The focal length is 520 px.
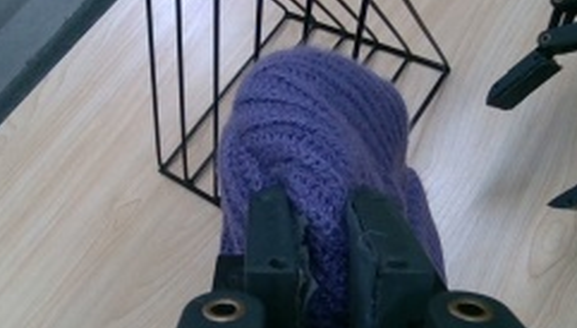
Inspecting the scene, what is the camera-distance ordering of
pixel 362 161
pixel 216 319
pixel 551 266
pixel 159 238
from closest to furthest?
pixel 216 319 → pixel 362 161 → pixel 551 266 → pixel 159 238

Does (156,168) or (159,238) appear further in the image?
(156,168)

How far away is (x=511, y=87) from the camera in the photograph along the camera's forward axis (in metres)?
0.315

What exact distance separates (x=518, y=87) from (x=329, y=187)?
0.823ft

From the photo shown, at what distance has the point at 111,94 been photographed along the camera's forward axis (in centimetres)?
47.8

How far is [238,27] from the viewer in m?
0.492

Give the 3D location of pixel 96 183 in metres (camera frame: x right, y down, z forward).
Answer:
(-0.162, 0.016, 0.429)

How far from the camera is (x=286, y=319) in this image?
7.7 centimetres

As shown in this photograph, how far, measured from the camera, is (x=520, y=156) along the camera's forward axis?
0.375m

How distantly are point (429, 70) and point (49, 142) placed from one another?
337mm

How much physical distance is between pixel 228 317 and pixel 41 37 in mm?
1578

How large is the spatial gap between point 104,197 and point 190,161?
0.256ft

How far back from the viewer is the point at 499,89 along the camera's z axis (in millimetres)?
319

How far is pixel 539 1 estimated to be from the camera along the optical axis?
1.448ft

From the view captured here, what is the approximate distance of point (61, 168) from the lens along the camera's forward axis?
44.4 centimetres

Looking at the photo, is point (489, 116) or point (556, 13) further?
point (489, 116)

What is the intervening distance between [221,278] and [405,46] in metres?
0.367

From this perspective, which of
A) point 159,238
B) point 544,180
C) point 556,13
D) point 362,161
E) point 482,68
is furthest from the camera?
point 482,68

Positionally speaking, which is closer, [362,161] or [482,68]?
[362,161]

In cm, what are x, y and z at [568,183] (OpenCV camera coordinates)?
(18.8, 1.4, 35.8)

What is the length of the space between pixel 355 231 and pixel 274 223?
0.014m

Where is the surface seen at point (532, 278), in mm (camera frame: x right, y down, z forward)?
(154, 73, 331)

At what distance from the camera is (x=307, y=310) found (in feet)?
0.306
